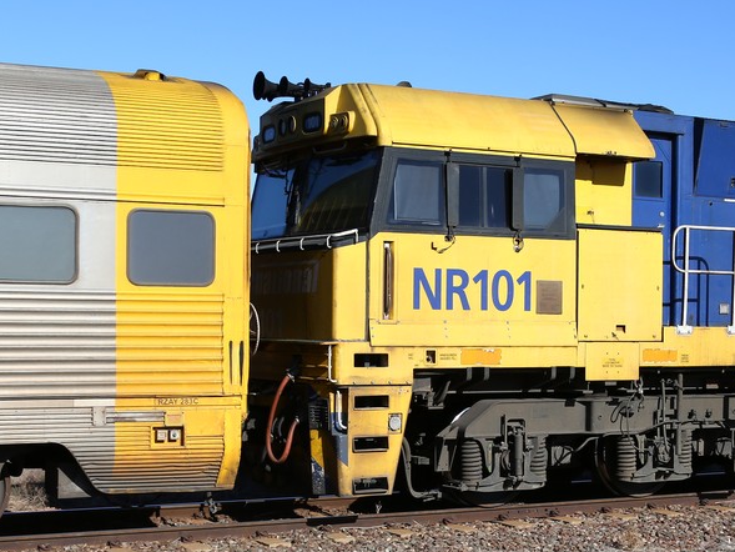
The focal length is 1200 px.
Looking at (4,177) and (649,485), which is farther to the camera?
(649,485)

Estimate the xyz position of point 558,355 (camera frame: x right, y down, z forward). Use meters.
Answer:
(1.68, 0.70, 10.56)

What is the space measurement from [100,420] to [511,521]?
3803 millimetres

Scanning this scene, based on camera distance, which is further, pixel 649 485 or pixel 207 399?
pixel 649 485

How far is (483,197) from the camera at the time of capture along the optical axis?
1031 centimetres

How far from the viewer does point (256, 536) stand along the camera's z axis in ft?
31.9

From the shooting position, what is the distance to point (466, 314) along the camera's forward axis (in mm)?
10195

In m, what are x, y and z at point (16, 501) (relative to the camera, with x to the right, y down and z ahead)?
(-3.67, 2.36, 12.43)

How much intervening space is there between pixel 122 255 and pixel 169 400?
1.14 m

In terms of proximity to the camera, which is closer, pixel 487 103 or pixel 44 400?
pixel 44 400

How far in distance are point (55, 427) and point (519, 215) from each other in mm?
4265

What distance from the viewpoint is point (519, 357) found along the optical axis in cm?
1038

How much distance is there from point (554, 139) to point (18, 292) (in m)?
4.75

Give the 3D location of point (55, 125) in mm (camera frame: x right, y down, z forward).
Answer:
(-2307, -1106, 8984)

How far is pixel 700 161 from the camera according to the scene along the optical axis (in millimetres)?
12200

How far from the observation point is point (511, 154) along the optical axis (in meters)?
10.4

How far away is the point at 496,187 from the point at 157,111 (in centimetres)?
295

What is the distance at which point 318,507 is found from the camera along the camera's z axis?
11065 mm

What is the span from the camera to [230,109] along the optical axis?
31.3 feet

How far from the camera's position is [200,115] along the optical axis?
30.9ft

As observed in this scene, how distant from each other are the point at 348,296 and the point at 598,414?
9.79 feet
